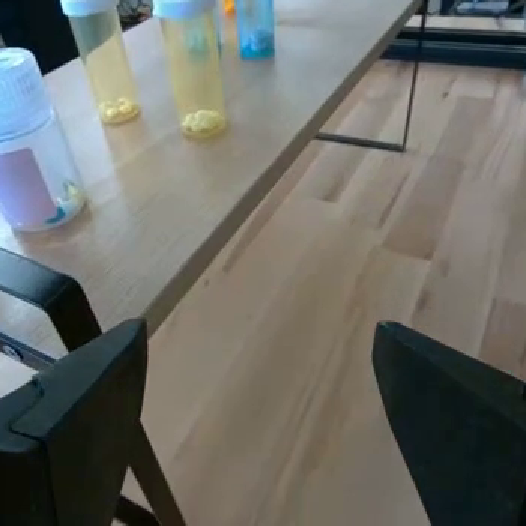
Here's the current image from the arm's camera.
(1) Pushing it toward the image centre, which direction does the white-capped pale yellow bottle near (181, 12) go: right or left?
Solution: right
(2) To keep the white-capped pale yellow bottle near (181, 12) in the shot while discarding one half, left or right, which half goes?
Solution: right
